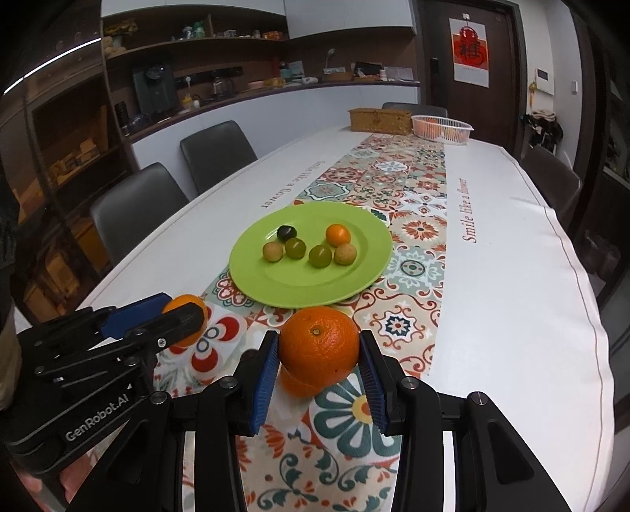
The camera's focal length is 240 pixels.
Q1. The spot at pixel (482, 144) is how far from the larger orange at (319, 345) in centimetres?
A1. 111.1cm.

Q2. What's the spatial distance between the spot at pixel (373, 246) and the spot at pixel (332, 323) in centimetres?
A2. 22.2cm.

Q3. Between the spot at pixel (347, 101) and the spot at pixel (317, 219), which is further from where the shot was taken?
A3. The spot at pixel (347, 101).

Q4. How far from the camera would you say the larger orange at (319, 345) is in centimetres?
A4. 10.0cm.

Q5. Need depth of the spot at pixel (373, 246) from the camera. (in centimetres)
A5. 30.9cm.

